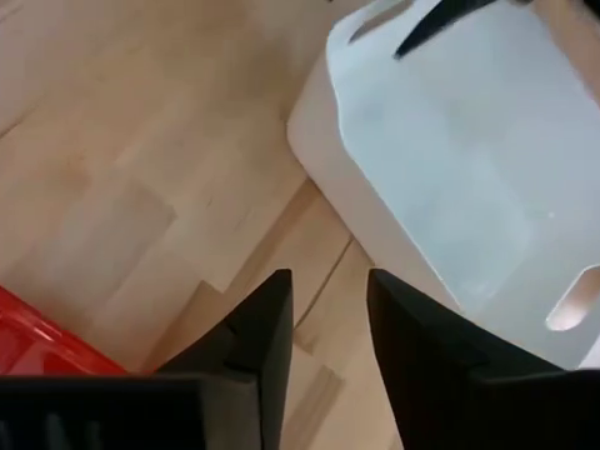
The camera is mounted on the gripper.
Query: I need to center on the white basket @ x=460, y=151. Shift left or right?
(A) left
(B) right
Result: B
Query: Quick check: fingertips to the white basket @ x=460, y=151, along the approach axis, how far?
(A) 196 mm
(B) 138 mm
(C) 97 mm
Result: A
